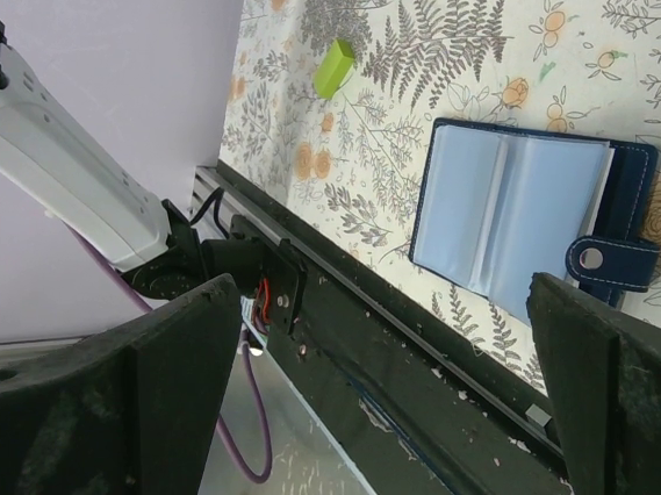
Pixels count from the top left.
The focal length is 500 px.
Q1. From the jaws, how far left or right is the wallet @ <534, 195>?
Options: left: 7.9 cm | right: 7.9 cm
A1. right: 7.9 cm

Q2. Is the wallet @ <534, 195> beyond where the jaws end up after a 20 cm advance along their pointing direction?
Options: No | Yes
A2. No

